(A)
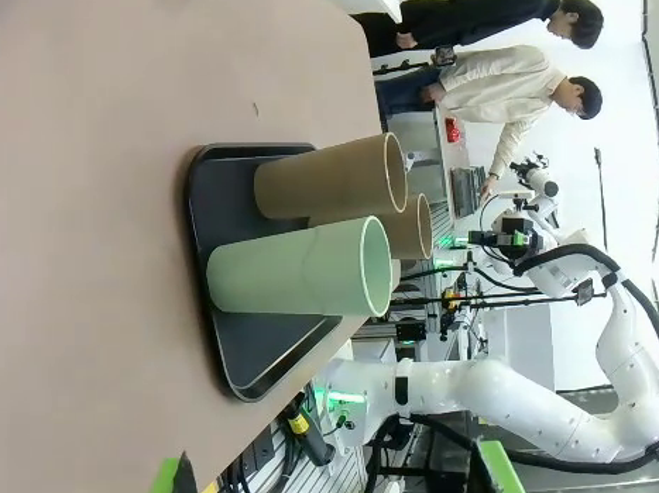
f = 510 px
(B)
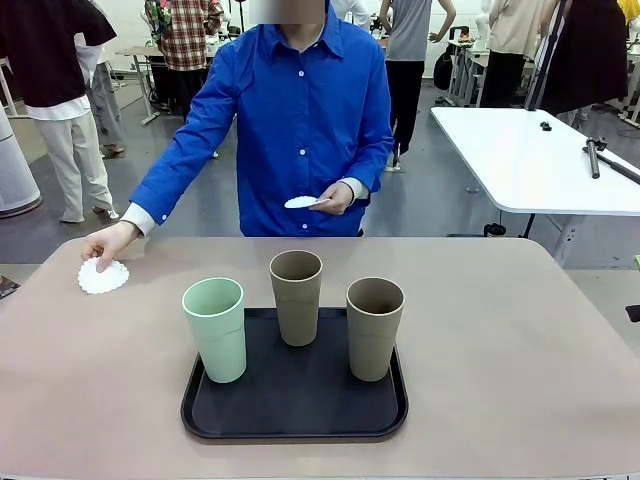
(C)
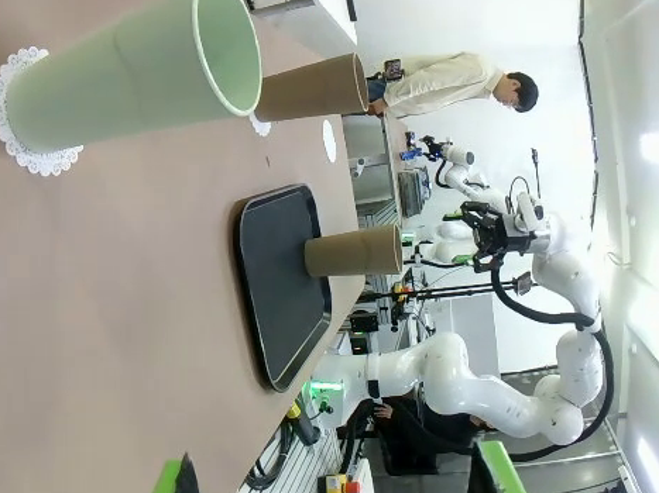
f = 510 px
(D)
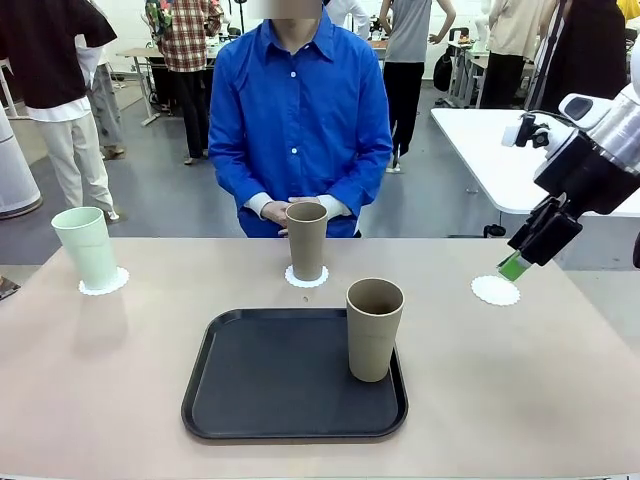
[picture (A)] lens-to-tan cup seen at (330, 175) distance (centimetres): 52.2
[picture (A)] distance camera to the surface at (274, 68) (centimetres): 64.6
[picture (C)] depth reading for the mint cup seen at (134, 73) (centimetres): 25.3
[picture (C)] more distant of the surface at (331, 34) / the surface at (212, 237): surface at (331, 34)
